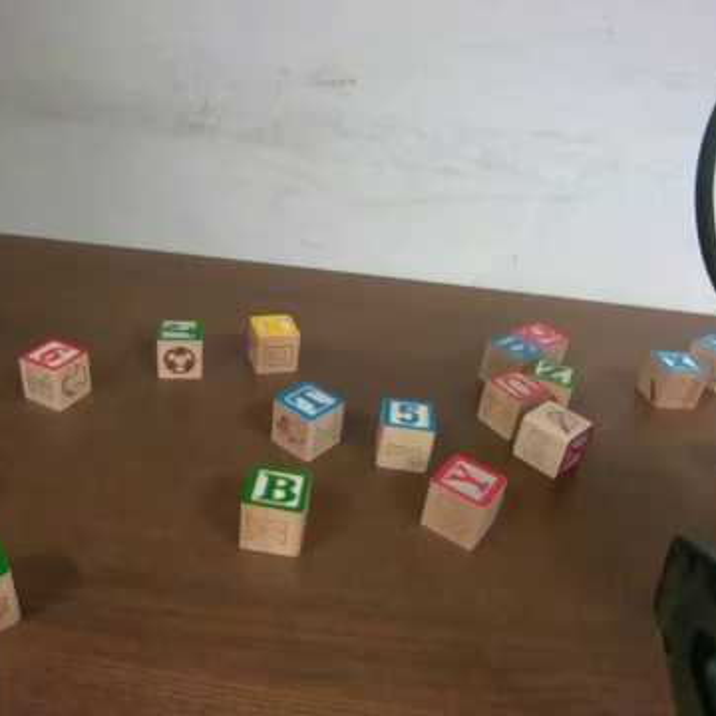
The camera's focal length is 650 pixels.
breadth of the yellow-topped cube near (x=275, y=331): 3.5 centimeters
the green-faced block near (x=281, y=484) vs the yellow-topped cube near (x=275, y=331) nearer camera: the green-faced block
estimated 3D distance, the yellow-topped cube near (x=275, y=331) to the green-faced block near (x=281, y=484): 15.6 centimeters
